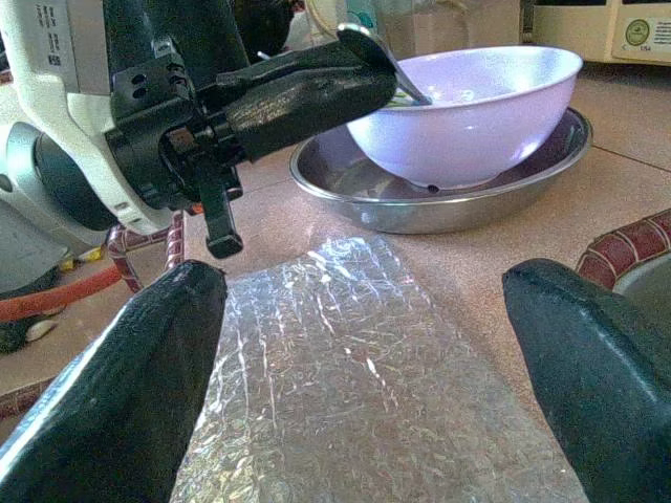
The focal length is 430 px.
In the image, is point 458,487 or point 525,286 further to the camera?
point 458,487

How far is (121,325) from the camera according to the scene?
2.63 inches

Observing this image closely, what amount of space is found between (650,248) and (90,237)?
0.26 m

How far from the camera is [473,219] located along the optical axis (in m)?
0.22

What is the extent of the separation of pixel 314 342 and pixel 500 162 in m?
0.14

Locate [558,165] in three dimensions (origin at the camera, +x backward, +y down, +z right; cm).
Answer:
(-20.8, -4.0, 11.1)

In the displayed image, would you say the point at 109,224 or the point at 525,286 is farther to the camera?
the point at 109,224

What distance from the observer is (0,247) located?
0.555 ft

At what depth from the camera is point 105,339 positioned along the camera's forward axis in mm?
64

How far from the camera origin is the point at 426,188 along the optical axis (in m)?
0.26

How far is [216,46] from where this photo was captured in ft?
1.28

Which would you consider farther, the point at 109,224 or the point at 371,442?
the point at 109,224

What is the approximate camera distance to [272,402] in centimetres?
16.3

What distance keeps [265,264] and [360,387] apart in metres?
0.11

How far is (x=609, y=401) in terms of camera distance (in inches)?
2.51

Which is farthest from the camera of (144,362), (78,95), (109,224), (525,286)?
(109,224)

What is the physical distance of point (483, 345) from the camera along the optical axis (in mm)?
165

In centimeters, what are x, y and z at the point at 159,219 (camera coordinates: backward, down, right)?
(-17.8, -1.1, -7.3)

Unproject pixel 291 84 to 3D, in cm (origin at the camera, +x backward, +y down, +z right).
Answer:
(-16.7, -6.4, -1.7)

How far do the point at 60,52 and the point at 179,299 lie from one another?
0.387 ft

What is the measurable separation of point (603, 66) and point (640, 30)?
85mm

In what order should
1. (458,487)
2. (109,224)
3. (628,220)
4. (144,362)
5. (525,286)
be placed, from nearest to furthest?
(144,362)
(525,286)
(458,487)
(109,224)
(628,220)

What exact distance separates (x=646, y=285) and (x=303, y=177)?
191 mm
